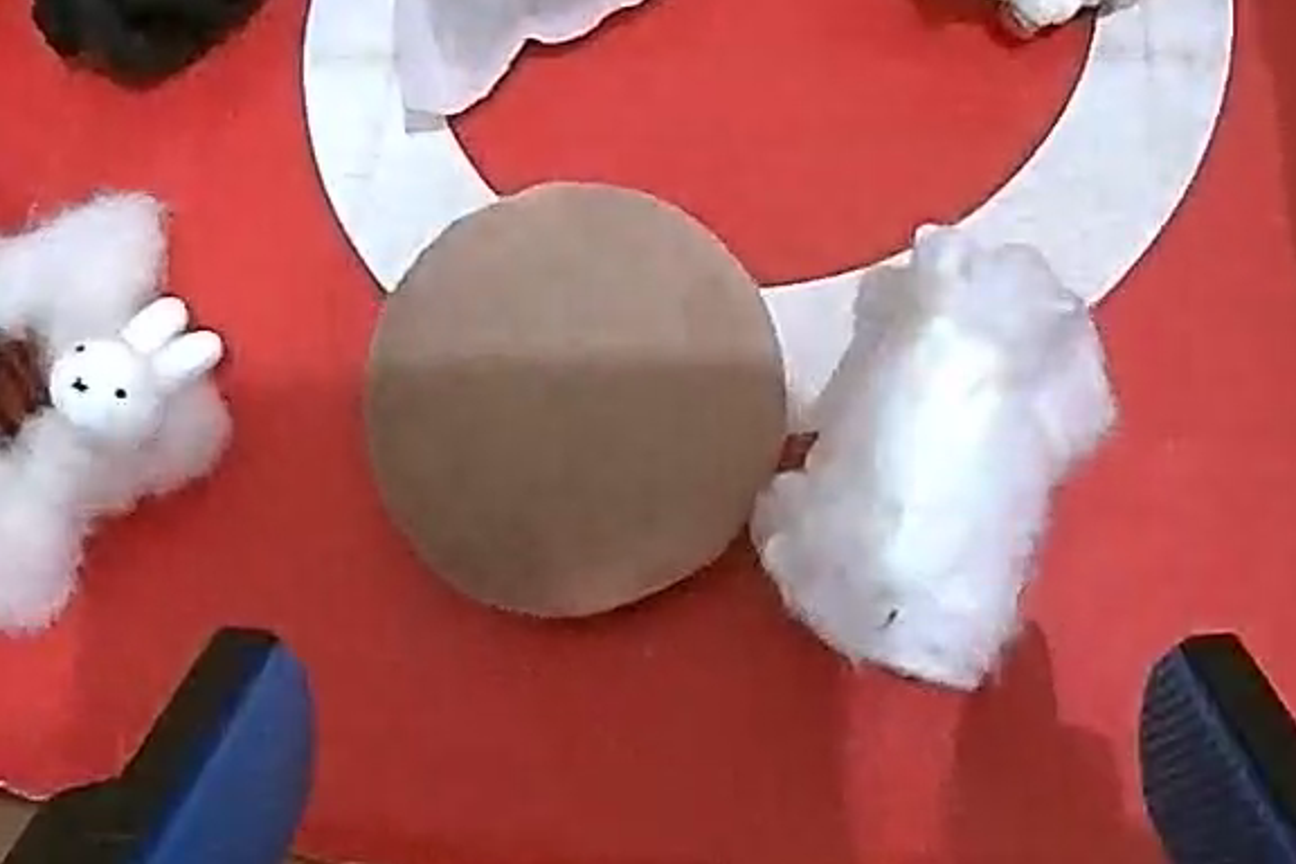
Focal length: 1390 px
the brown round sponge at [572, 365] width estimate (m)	0.05
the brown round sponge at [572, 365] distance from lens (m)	0.17
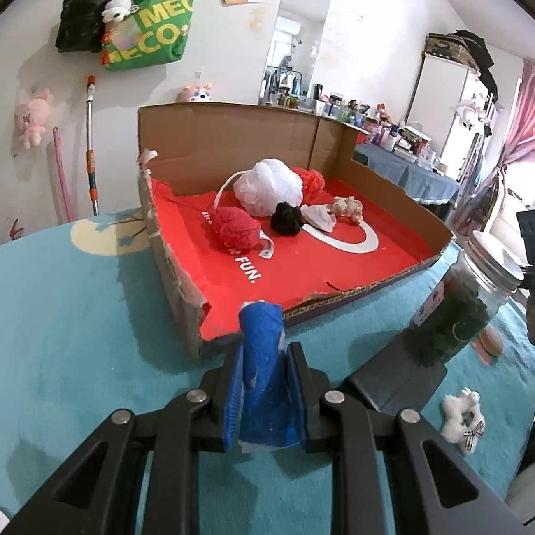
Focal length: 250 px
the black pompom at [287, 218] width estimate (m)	0.04
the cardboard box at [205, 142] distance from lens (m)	0.30
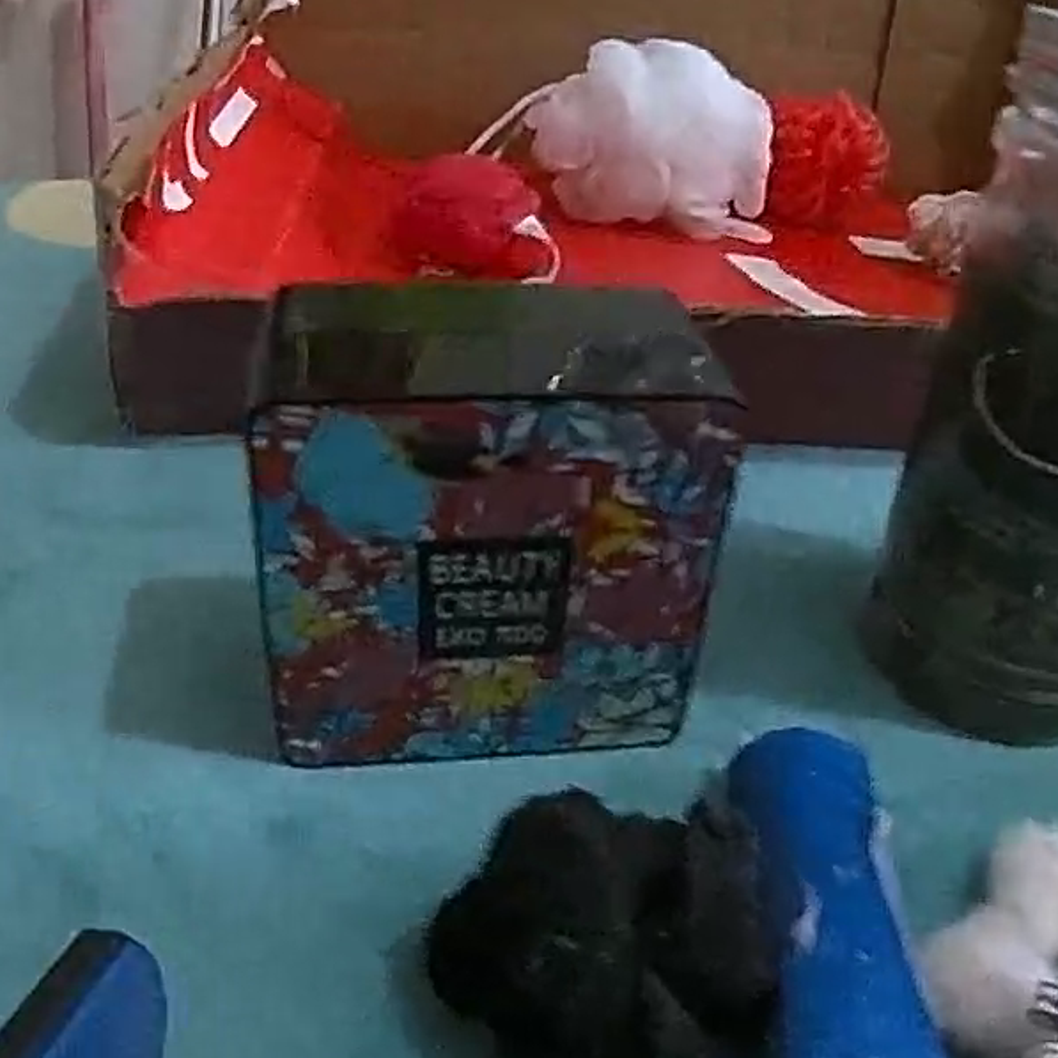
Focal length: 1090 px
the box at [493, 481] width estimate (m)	0.07
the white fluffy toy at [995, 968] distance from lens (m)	0.14
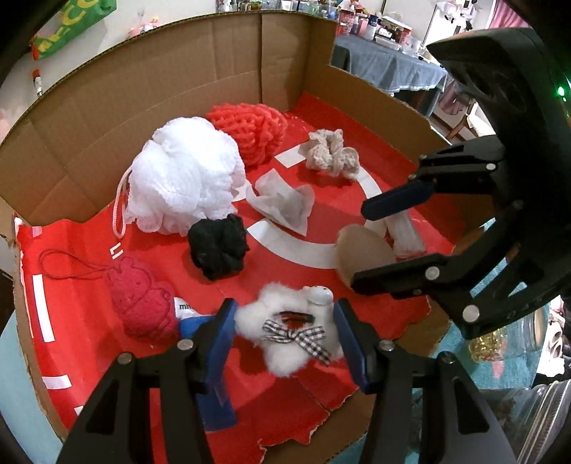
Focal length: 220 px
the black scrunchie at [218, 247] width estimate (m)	0.04
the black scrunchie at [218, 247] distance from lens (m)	0.13
